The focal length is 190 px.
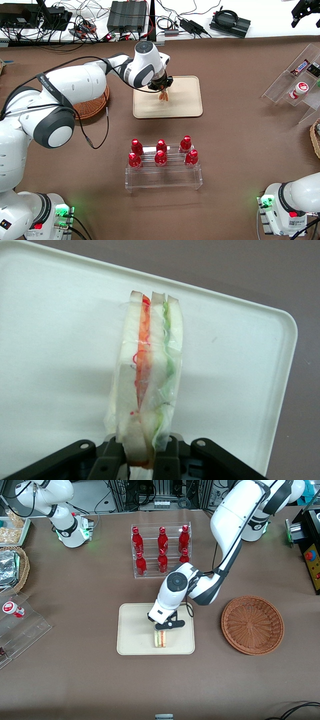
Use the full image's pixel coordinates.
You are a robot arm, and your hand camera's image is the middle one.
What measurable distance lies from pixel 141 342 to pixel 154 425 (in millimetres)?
50

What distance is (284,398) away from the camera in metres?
0.29

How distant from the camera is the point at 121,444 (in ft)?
0.37

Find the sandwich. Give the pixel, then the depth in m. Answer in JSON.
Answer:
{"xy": [150, 369], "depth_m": 0.112}

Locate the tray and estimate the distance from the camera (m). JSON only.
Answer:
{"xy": [49, 340], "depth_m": 0.211}

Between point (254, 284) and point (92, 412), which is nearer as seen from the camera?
point (92, 412)

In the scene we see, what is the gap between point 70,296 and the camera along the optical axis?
21.1 centimetres

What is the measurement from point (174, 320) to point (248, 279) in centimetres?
18.2

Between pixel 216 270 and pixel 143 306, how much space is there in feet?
0.51

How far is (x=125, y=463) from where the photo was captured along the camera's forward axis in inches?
4.27

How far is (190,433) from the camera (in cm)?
26.1

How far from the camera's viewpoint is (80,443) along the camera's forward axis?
11.2 cm

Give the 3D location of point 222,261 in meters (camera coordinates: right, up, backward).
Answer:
(0.078, 0.129, -0.246)

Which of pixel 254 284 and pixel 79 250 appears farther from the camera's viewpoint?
pixel 254 284

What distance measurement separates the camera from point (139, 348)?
11.7 centimetres

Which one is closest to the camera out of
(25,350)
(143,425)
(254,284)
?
(143,425)

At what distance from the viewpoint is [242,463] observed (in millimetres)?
93

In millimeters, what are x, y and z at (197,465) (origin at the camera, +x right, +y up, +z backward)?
(19, -55, -103)

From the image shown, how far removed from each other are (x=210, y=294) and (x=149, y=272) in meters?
0.08
